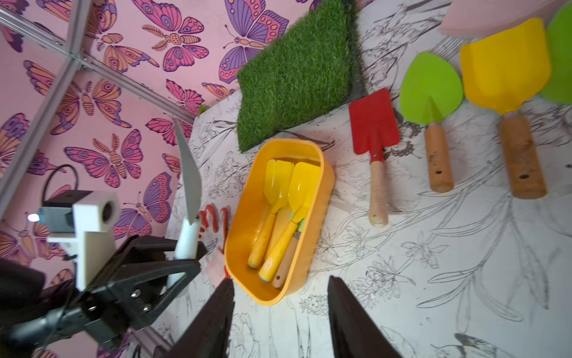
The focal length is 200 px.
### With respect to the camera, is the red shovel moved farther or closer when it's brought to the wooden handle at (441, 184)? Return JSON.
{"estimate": "closer"}

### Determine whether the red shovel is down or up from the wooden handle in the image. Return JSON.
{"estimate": "up"}

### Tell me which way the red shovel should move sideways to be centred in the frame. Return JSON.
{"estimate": "left"}

